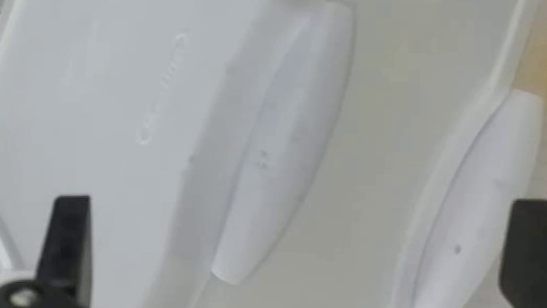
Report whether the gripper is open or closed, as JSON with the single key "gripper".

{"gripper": "open"}

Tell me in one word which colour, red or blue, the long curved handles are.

White

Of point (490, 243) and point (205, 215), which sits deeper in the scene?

Point (490, 243)

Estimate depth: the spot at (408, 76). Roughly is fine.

24 cm

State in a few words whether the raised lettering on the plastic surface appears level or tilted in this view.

tilted, running diagonally

